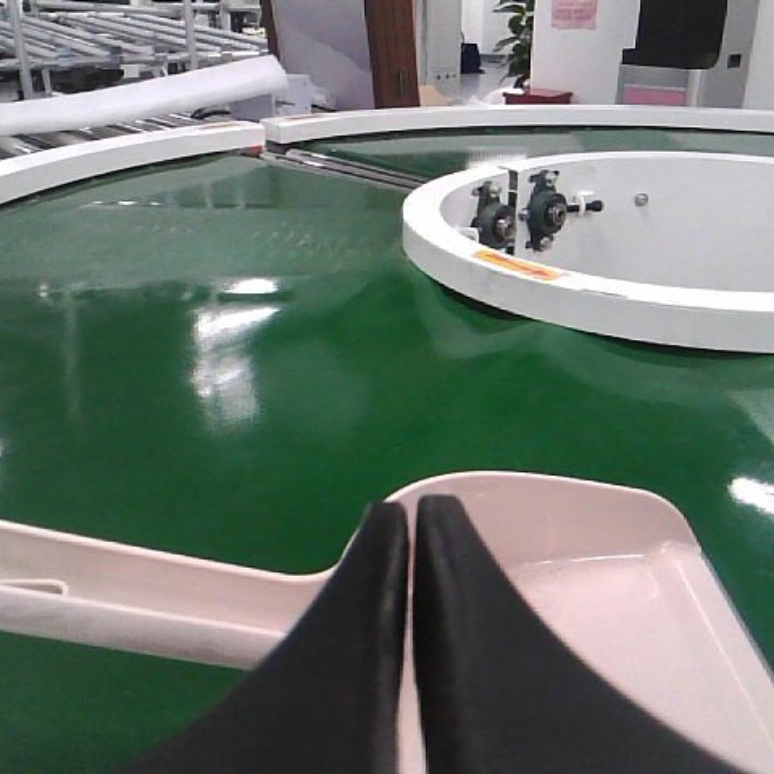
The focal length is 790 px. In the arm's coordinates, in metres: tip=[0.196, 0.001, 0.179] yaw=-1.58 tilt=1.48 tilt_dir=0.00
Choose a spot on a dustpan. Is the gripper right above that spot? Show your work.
Dustpan: at (608, 565)
Where the gripper would land: (411, 717)
Error right in the picture ~ 0.090 m
Error up in the picture ~ 0.182 m
Picture right, in the arm's axes = (cos(yaw), sin(yaw)) = (cos(-1.58), sin(-1.58)) = (-0.009, -1.000)
Picture up, in the arm's axes = (-sin(yaw), cos(yaw)) = (1.000, -0.009)
Move = error right * picture right + error up * picture up = 0.090 * (-0.009, -1.000) + 0.182 * (1.000, -0.009) = (0.181, -0.092) m
Target = tip + move = (0.196, 0.001) + (0.181, -0.092) = (0.377, -0.091) m
Distance to move = sqrt(0.181**2 + (-0.092)**2) = 0.203 m
Lined up (within 0.02 m)? 0.203 >= 0.02, so no
